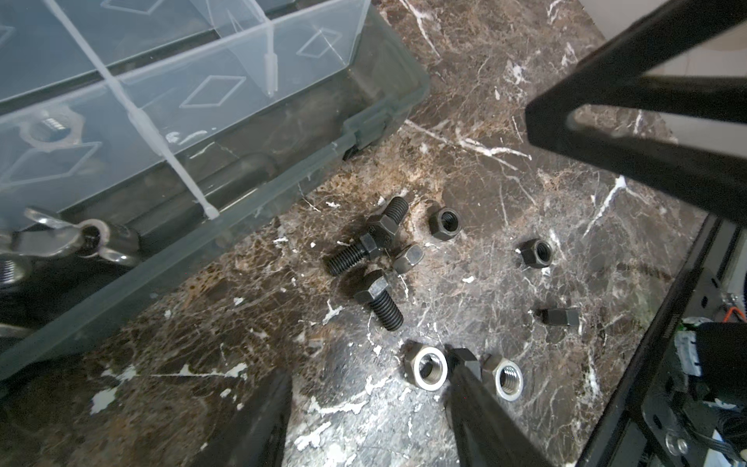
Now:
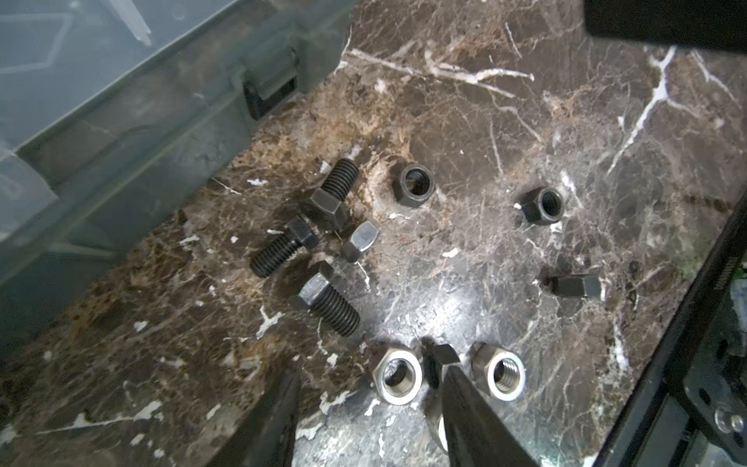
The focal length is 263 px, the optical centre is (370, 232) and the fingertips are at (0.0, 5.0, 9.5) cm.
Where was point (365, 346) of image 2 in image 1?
[402, 343]
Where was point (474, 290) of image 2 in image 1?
[484, 311]
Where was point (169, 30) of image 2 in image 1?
[286, 89]
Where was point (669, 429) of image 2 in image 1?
[632, 450]
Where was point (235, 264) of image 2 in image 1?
[312, 264]
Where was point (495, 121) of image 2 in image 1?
[503, 185]
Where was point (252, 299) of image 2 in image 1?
[322, 292]
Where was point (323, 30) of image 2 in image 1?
[405, 111]
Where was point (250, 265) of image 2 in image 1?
[326, 266]
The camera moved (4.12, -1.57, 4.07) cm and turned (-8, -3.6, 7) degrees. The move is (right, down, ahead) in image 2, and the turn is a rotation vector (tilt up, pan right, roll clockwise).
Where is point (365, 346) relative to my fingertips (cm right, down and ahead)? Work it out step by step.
Same point in image 1: (402, 343)
Lens distortion: small
Without the rotation = (402, 343) rotated by (8, 3.6, -7) degrees = (428, 297)
Shift in x = 428 - 365 = 63 px
Pixels from centre = 428 - 370 = 58 px
Depth = (focal length × move right - pixels from centre × move ahead) / shift = (263 × 4.12 - 58 × 4.07) / 63 = (1083.56 - 236.06) / 63 = 847.5 / 63 = 13.5 cm
Right of the camera ≈ -0.2 cm
Down from the camera ≈ 5.5 cm
Offset = (right, down, depth) - fingertips = (-0.2, 5.5, 13.5) - (0.0, 5.0, 9.5) = (-0.2, 0.5, 4.0) cm
Would closing now pinch that exact spot? no
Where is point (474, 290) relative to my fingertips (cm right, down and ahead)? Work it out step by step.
Same point in image 1: (484, 311)
Lens distortion: small
Without the rotation = (484, 311) rotated by (8, 3.6, -7) degrees = (507, 259)
Shift in x = 507 - 474 = 33 px
Pixels from centre = 507 - 370 = 137 px
Depth = (focal length × move right - pixels from centre × move ahead) / shift = (263 × 4.12 - 137 × 4.07) / 33 = (1083.56 - 557.59) / 33 = 525.97 / 33 = 15.9 cm
Right of the camera ≈ 6.3 cm
Down from the camera ≈ 3.3 cm
Offset = (right, down, depth) - fingertips = (6.3, 3.3, 15.9) - (0.0, 5.0, 9.5) = (6.3, -1.7, 6.4) cm
Would closing now pinch that exact spot? no
